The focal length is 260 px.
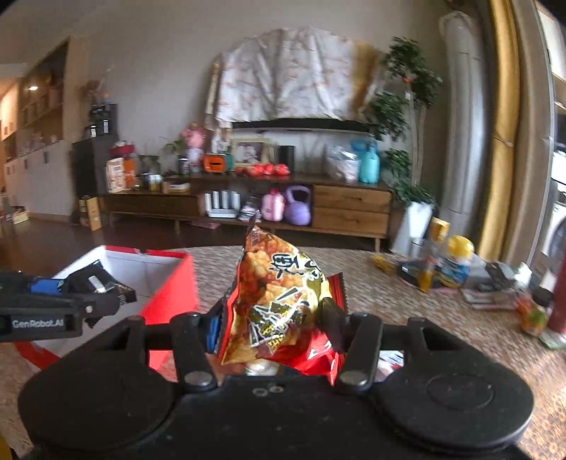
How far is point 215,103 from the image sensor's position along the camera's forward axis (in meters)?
1.731

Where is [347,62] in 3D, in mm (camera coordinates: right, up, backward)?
(467, 1213, -1449)

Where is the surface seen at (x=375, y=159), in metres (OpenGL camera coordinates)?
(0.623, 0.529, -1.563)

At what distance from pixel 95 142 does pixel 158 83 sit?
31.82 inches

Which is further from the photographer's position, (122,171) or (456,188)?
(122,171)

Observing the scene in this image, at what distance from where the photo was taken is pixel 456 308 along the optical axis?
1.399 feet

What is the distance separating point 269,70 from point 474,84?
1393mm

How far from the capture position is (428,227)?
1626mm

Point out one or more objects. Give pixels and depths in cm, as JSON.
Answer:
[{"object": "box", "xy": [177, 283], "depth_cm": 36.5}]

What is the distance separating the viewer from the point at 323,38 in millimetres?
1391

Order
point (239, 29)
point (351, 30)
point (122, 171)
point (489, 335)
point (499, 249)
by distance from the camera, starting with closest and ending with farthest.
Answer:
point (489, 335) → point (499, 249) → point (351, 30) → point (239, 29) → point (122, 171)

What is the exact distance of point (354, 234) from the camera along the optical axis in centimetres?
167.0

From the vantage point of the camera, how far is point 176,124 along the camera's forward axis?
2.008 meters

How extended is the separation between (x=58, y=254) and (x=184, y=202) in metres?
1.234

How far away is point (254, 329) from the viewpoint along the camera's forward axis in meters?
0.116

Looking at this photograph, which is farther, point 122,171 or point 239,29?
point 122,171

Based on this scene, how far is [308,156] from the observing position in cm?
190.4

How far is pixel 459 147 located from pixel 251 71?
1.522 metres
